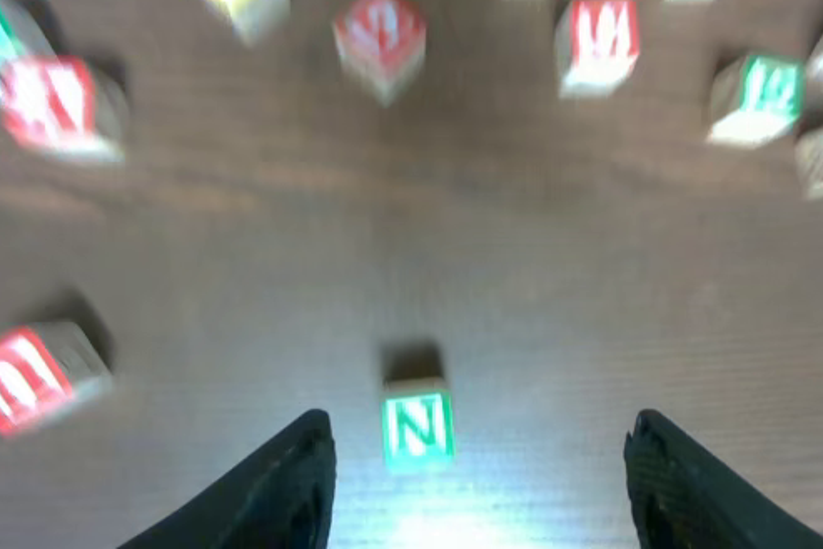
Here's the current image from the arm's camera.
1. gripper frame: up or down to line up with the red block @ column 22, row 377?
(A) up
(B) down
B
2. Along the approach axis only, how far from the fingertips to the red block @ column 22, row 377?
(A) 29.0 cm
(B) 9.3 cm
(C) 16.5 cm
B
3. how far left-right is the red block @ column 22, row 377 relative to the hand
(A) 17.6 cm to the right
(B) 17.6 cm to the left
B
